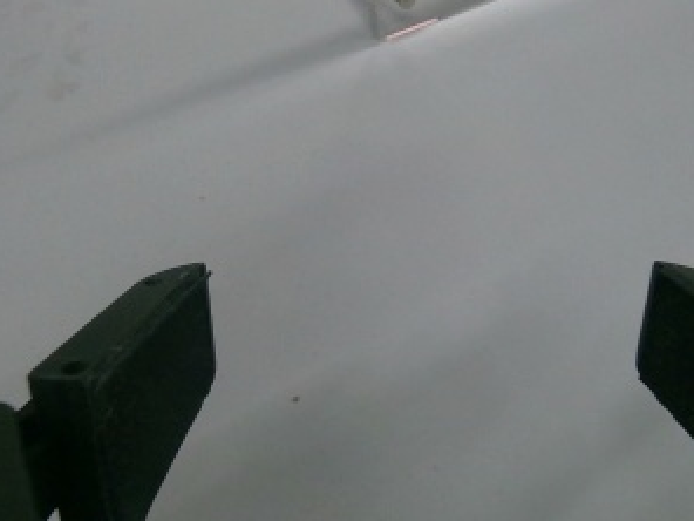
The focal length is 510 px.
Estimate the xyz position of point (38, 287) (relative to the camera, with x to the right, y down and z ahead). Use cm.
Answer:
(-9.4, 0.8, 16.0)

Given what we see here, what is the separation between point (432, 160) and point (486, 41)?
0.240 feet

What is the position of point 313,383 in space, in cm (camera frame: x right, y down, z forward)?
(-0.9, 3.3, 13.6)

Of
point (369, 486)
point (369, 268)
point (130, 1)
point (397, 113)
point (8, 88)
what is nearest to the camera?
point (369, 486)

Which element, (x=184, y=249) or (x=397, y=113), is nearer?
(x=184, y=249)

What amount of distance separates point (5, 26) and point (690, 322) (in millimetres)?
292

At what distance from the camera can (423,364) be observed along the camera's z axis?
0.136 meters

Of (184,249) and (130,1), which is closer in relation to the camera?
(184,249)

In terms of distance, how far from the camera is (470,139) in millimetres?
179

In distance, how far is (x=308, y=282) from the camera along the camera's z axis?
0.153m

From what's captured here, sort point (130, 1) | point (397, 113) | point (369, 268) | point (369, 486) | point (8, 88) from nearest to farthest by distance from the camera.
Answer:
point (369, 486)
point (369, 268)
point (397, 113)
point (8, 88)
point (130, 1)

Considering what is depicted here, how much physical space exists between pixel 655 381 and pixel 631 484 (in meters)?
0.043

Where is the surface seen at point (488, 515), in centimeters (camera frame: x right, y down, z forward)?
(3.3, 5.9, 11.5)

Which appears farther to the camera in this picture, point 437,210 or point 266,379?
point 437,210

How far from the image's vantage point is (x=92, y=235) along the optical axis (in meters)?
0.169

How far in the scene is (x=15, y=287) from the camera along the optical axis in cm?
16.1

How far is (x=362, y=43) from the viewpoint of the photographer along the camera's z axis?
215mm

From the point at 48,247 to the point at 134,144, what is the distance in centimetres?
4.9

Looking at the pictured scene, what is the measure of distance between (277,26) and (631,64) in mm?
149

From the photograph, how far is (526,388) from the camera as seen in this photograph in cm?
13.0

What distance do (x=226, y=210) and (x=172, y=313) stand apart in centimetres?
9.4

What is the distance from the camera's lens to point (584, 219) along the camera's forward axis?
6.16 inches

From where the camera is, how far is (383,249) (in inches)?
6.17
